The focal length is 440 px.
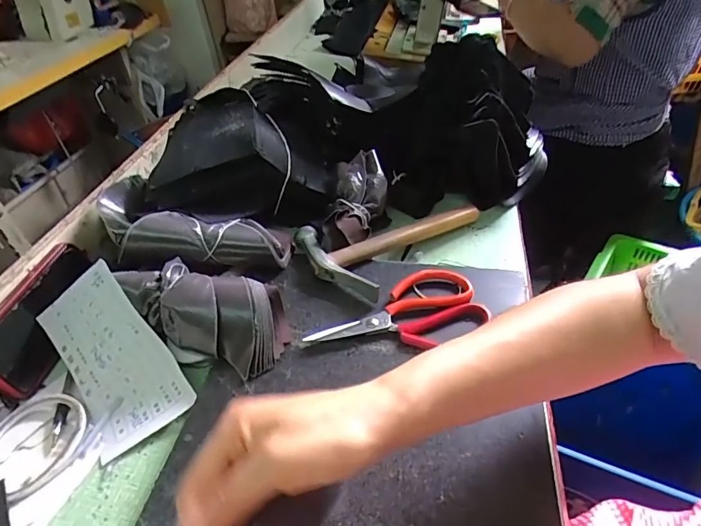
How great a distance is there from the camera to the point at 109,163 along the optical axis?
6.138 ft

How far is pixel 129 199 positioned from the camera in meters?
0.533

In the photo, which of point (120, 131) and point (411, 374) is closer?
point (411, 374)

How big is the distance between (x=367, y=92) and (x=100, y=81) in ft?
4.436

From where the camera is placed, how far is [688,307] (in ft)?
0.908

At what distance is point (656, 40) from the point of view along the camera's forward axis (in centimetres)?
89.1

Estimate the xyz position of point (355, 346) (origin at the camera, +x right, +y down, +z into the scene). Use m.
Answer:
(0.005, 0.081, 0.427)

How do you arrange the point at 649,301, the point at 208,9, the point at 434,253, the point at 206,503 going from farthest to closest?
the point at 208,9 → the point at 434,253 → the point at 649,301 → the point at 206,503

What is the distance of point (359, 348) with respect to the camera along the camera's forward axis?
42.6 centimetres

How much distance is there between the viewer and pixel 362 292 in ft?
1.541

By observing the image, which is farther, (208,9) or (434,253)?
(208,9)

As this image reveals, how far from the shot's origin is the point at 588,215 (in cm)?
116.6

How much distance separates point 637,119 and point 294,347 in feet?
3.096

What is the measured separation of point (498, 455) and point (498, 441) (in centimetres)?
1.1

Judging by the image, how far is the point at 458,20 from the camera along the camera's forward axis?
1.159 m

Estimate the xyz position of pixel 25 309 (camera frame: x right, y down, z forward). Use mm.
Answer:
(-326, 47, 444)

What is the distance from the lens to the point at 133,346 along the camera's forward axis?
425mm

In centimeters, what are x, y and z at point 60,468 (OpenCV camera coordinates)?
(-24.8, 17.6, 38.0)

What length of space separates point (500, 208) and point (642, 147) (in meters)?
0.663

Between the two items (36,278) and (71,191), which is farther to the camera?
(71,191)

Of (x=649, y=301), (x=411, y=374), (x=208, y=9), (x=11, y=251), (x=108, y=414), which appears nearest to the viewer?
(x=411, y=374)

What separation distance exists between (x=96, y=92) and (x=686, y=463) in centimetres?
192.3

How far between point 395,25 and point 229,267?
2.911ft
